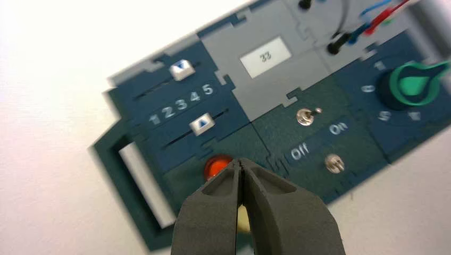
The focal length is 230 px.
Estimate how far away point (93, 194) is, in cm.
29.8
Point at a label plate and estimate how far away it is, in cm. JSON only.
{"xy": [265, 56], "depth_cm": 23.7}
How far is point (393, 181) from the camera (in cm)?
27.3
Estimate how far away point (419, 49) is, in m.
0.24
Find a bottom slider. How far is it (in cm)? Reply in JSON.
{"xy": [202, 122], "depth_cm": 22.1}
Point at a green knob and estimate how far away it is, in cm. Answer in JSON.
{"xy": [412, 85], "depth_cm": 21.6}
